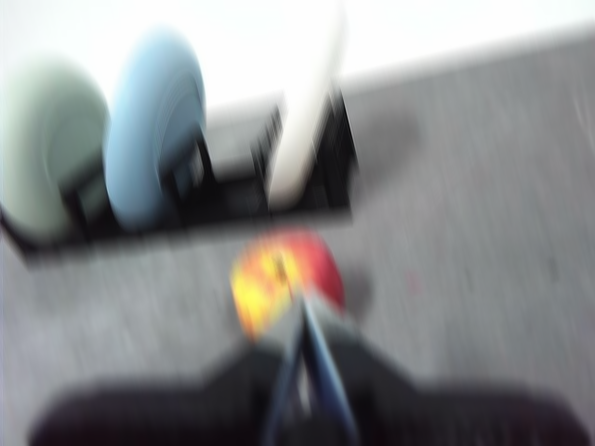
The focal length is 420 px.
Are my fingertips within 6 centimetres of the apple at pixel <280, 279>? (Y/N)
N
